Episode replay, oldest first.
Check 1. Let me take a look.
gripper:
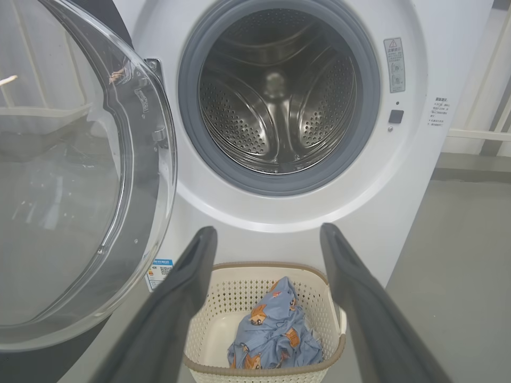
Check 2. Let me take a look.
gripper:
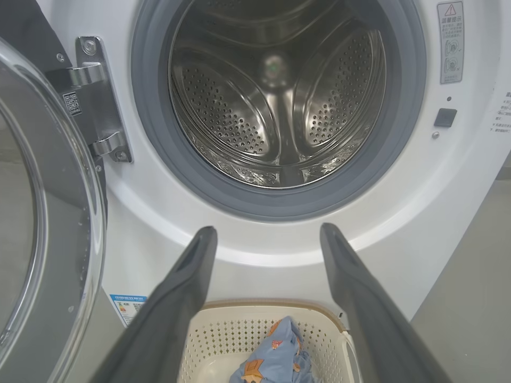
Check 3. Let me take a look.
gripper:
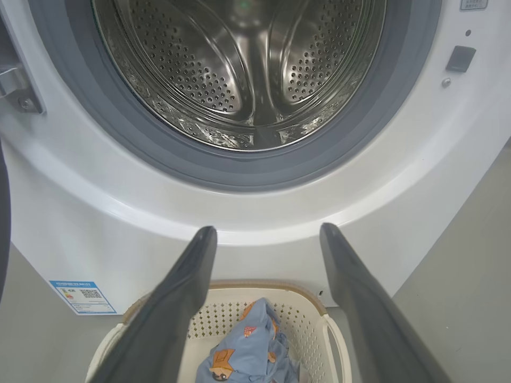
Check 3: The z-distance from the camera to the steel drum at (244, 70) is 20 inches.
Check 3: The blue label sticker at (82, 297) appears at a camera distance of 16 inches.
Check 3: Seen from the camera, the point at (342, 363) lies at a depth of 12 inches.
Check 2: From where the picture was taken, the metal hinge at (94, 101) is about 11 inches away.
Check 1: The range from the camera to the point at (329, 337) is 19 inches.
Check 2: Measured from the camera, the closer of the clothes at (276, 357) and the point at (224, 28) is the clothes at (276, 357).
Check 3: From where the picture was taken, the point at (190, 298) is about 3 inches away.
